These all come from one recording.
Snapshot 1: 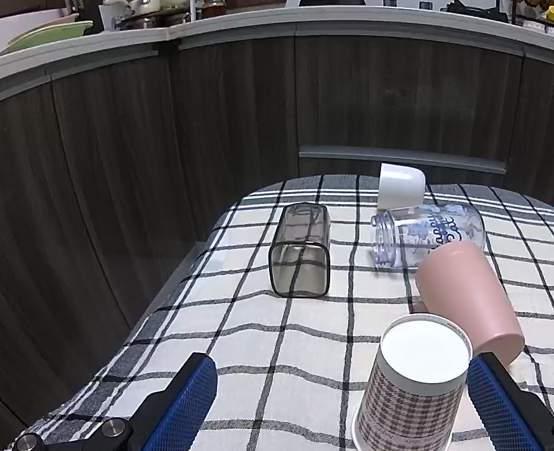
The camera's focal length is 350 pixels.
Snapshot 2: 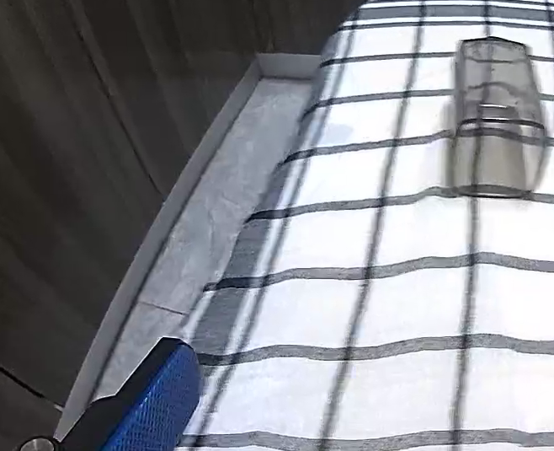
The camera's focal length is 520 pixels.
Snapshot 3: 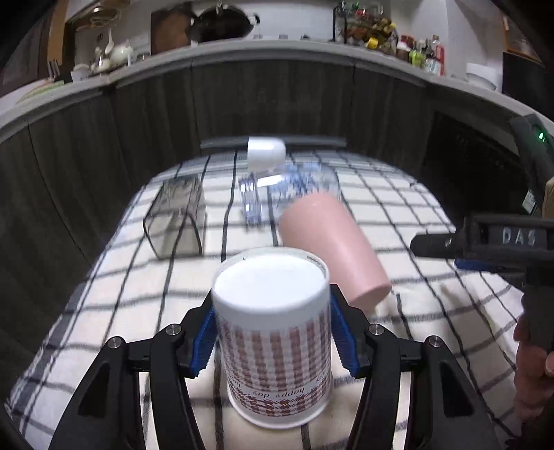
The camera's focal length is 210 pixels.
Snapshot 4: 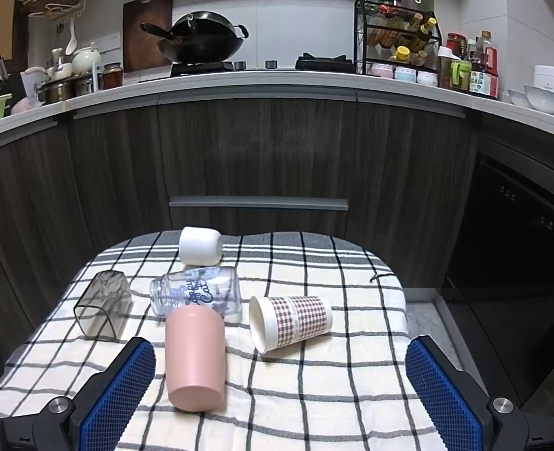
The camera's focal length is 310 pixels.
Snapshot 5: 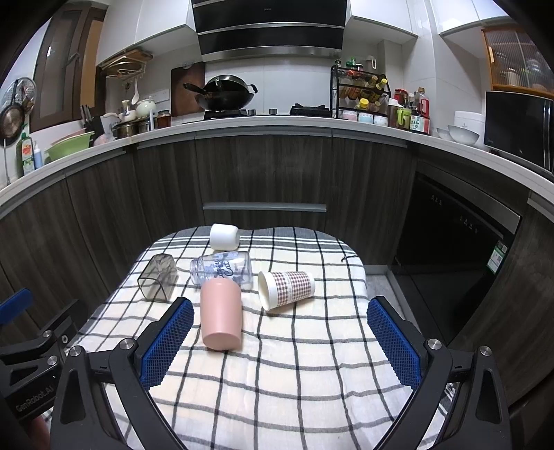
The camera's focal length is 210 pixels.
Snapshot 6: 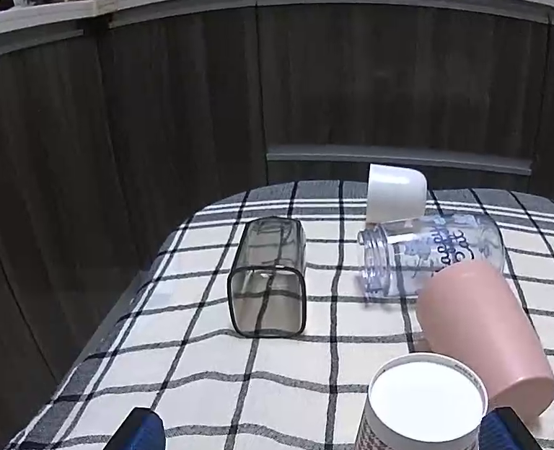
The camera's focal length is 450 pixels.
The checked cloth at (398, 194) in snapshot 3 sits 35.0 cm from the camera.
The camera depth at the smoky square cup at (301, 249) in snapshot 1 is 32.1 cm.
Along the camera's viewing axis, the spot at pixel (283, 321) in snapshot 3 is 7.3 cm out.
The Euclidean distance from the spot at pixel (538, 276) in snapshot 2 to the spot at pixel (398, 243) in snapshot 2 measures 8.5 cm.
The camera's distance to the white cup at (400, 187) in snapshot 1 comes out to 45.4 cm.
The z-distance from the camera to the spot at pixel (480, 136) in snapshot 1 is 79.9 cm.
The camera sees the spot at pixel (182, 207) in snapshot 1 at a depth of 112.9 cm.
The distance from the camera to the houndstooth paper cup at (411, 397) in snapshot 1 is 15.2 cm.
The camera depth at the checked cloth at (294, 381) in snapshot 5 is 25.9 cm.
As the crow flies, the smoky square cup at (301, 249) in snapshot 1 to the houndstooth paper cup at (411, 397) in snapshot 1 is 18.6 cm.
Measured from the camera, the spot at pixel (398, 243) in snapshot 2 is 30.1 cm away.
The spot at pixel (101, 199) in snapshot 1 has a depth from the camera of 75.7 cm.
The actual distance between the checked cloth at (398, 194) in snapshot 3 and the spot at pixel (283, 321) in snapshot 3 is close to 37.8 cm.
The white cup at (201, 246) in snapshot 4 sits 51.3 cm from the camera.
